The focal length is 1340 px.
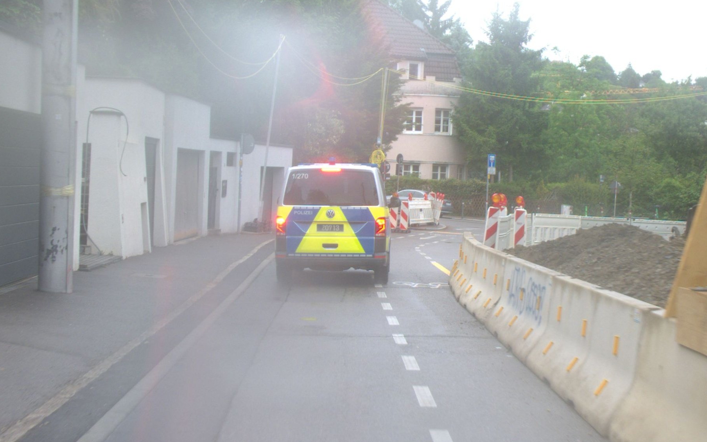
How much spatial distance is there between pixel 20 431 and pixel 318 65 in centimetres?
4285

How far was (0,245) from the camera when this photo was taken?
1645 cm

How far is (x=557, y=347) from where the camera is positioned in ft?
35.2

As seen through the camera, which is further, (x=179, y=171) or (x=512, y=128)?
(x=512, y=128)

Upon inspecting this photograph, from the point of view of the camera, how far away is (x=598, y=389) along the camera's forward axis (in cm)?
920

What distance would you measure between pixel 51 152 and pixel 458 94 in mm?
60567

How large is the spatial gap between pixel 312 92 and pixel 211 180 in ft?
48.0

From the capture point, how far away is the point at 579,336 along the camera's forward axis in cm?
1079

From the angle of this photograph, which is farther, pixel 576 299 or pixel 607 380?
pixel 576 299

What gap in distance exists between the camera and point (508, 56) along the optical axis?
7460 cm

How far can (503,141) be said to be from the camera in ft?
242

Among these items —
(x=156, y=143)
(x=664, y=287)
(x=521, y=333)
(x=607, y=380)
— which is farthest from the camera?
(x=156, y=143)

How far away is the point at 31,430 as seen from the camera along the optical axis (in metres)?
8.11

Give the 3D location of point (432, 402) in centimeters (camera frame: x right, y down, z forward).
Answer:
(56, 128, 953)

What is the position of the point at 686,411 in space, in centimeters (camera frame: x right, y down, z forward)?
(179, 101, 719)

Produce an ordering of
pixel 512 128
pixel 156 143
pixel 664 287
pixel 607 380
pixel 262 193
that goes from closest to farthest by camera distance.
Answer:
pixel 607 380 → pixel 664 287 → pixel 156 143 → pixel 262 193 → pixel 512 128

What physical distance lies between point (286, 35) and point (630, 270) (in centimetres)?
2946

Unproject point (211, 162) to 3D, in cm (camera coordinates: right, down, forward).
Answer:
(-377, -154, 3546)

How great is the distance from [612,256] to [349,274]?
716 cm

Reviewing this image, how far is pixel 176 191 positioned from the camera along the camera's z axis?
30512 mm

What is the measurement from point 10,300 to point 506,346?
5735mm

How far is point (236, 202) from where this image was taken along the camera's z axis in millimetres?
38063
